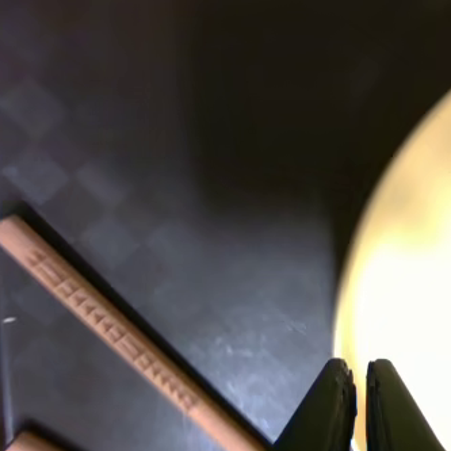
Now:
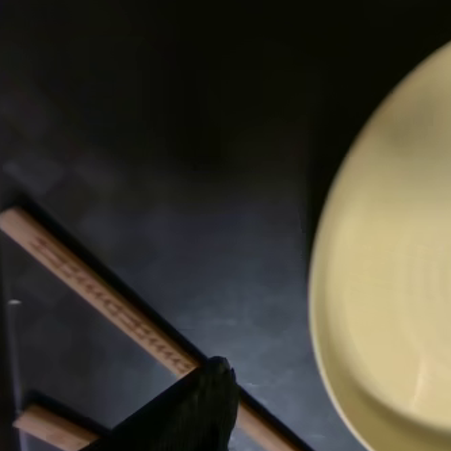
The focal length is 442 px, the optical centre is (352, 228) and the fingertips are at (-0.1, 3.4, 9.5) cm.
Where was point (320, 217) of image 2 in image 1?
[347, 254]
